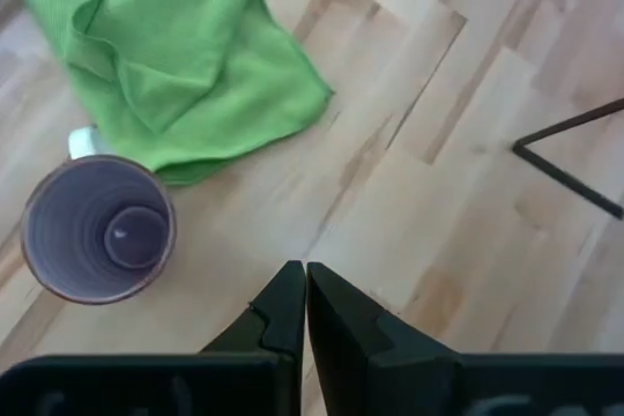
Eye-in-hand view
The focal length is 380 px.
Euclidean distance, fingertips → the purple cup in inches? Just the number.
=> 8.9
For the green cloth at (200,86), what's the left/right correction for the gripper in inches? Just the number. Positive means right.
=> -2.8
Estimate the camera's range to the green cloth. In inches, please. Just the number.
=> 12.4
What is the up/down distance the TCP must travel in the tool frame to align with the green cloth in inches? Just the number. Count up as positive.
=> +1.9
